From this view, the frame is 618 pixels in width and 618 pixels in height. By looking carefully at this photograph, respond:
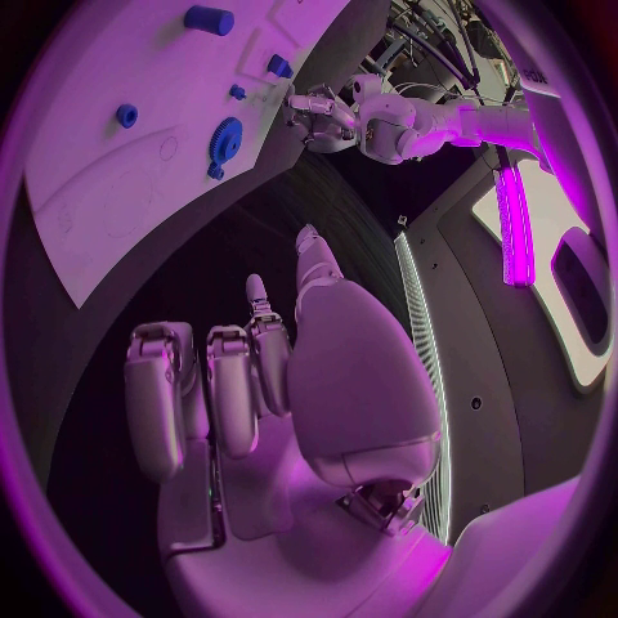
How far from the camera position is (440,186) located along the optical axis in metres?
2.002

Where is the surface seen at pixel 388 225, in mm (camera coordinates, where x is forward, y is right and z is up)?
(2811, 1536, 1204)

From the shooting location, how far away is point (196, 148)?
0.511 feet

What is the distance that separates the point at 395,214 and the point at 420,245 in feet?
2.113

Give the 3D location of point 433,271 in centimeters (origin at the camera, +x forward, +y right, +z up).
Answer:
(198.6, 179.2, 41.1)

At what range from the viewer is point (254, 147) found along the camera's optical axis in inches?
11.37

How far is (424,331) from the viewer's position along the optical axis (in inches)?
73.46

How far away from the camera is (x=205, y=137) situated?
0.510 feet

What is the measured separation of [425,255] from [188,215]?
2.860m

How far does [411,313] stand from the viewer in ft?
7.101

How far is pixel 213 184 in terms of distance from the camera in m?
0.244

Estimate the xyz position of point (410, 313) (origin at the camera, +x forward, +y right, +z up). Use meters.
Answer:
(2.191, 1.507, -0.064)

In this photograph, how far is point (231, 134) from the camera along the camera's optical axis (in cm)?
18.1

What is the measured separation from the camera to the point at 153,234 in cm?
18.2
